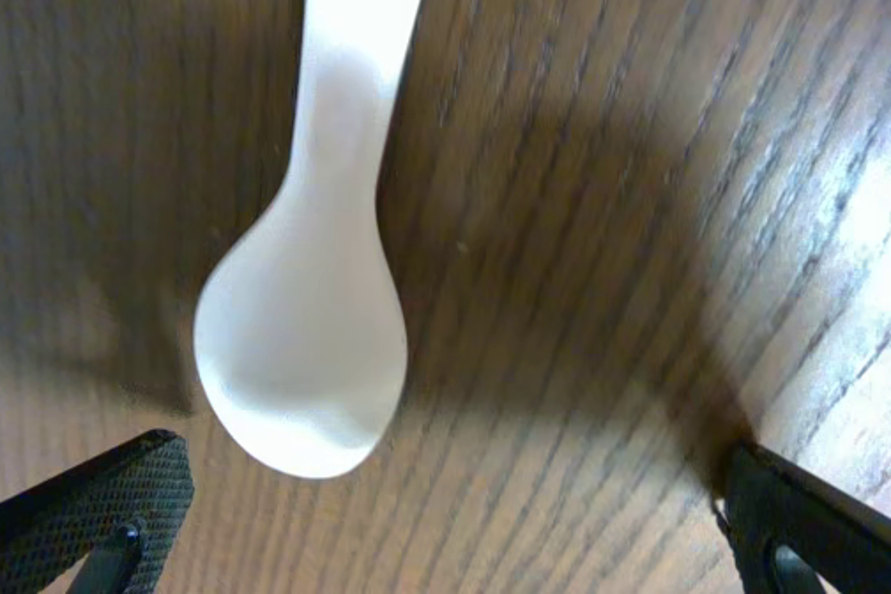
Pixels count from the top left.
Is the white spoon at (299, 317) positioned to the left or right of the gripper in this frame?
left
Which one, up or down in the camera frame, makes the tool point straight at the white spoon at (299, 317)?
up
